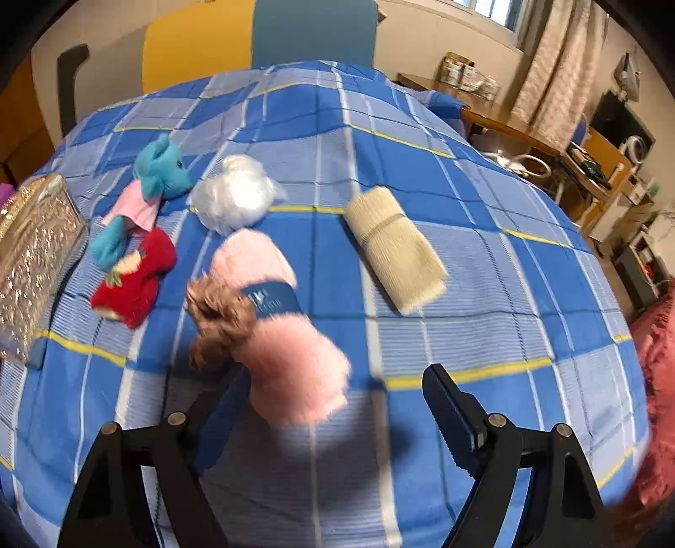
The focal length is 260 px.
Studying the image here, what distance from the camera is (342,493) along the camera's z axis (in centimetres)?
11.3

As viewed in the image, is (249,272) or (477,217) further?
(477,217)

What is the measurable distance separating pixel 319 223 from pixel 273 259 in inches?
3.17

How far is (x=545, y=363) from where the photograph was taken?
0.166m

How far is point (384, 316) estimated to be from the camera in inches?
7.12

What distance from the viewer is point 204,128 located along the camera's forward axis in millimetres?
365

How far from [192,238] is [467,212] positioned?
287mm

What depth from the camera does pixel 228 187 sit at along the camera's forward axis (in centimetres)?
18.7

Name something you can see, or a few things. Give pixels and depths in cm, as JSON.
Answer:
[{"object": "brown scrunchie", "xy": [220, 321], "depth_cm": 12.1}, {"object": "pink rolled towel", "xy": [270, 325], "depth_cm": 12.7}]

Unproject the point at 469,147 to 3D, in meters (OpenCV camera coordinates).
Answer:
(0.281, -0.310, 0.430)

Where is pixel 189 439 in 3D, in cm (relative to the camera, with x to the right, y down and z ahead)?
(-4.5, 4.5, 6.2)

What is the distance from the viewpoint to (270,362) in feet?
0.397

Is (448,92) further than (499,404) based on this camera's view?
Yes

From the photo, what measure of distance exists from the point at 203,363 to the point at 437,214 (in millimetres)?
248

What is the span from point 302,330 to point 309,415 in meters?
0.044

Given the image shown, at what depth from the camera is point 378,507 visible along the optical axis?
0.108m

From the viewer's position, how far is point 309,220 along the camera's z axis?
0.225m

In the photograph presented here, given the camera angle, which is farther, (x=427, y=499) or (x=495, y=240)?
(x=495, y=240)
